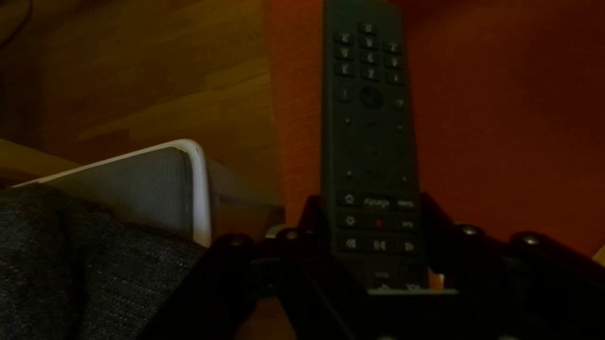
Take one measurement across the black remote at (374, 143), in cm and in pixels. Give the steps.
Actual span ≈ 4.4 cm
Opposite edges: (321, 149), (414, 140)
Apparent span = √((414 − 321)² + (149 − 140)²) = 93 px
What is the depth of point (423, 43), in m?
0.42
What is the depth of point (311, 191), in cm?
20.0
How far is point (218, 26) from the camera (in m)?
1.16
